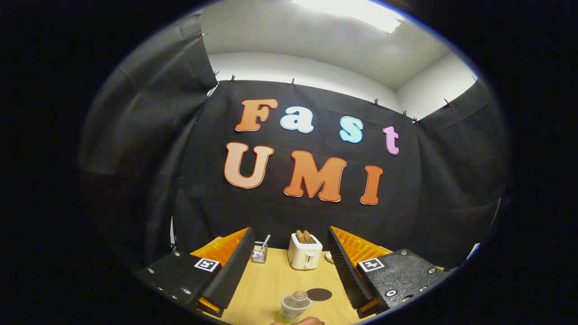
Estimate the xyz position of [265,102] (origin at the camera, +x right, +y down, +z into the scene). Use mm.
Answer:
(-210, -560, 990)

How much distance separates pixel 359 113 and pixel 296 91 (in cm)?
56.6

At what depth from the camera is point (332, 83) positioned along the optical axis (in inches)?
81.84

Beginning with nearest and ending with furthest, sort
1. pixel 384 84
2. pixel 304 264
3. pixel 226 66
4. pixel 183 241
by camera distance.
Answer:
1. pixel 304 264
2. pixel 183 241
3. pixel 226 66
4. pixel 384 84

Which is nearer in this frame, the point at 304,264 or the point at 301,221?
the point at 304,264

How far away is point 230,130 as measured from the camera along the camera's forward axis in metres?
0.89

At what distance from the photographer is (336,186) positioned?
82.8cm

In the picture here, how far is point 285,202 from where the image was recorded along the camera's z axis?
0.79 m

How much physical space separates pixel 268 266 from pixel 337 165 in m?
0.71

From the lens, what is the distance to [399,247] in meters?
0.79

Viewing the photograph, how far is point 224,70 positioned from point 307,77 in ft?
4.95

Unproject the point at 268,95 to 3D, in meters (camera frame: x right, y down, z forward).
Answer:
(-0.198, -0.661, 1.030)

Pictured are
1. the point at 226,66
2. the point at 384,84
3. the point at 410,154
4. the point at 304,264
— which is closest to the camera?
the point at 304,264

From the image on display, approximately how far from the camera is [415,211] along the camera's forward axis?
880 mm

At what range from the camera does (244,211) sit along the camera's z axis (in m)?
0.76

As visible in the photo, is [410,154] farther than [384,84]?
No

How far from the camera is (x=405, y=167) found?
98.0cm

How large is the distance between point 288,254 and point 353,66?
3461 millimetres

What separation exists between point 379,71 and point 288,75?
1.95 m

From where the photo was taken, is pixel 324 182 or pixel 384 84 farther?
pixel 384 84

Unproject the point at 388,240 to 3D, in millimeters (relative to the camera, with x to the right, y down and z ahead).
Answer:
(704, 613, 801)

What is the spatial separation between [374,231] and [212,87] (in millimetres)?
1822

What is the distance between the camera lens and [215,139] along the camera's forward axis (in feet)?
2.82
